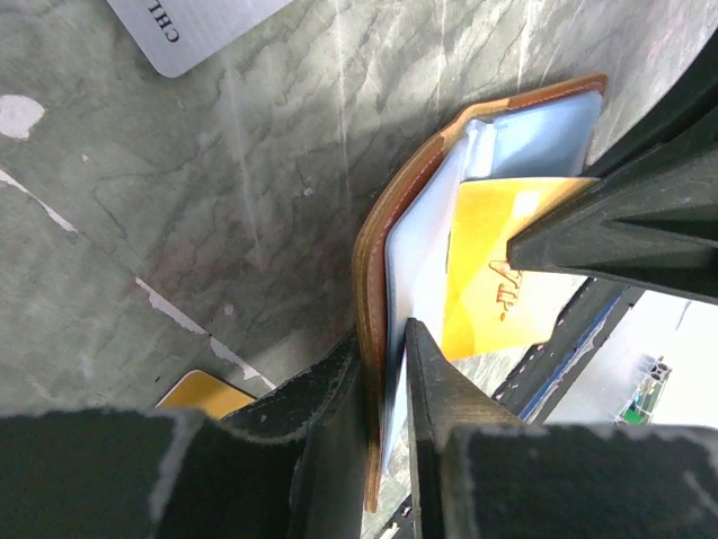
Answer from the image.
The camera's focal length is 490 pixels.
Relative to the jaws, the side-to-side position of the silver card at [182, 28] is 3 cm to the left.
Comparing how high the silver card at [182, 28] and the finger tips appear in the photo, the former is higher.
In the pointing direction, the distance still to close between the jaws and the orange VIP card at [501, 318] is 3 cm.
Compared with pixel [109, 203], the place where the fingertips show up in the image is lower.
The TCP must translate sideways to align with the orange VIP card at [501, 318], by 4 cm to the right.
